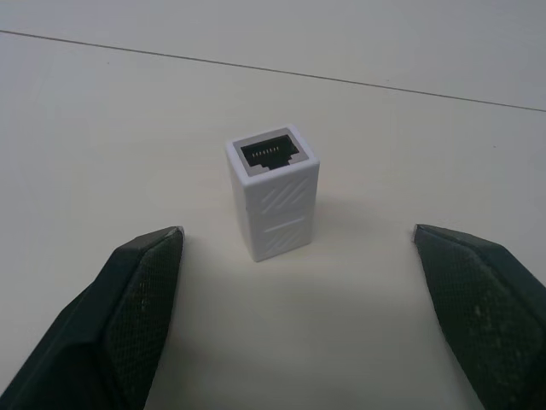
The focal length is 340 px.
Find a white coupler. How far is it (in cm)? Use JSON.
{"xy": [273, 202], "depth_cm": 8.9}
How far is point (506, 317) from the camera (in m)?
0.06
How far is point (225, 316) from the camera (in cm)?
9.4
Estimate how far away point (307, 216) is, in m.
0.10
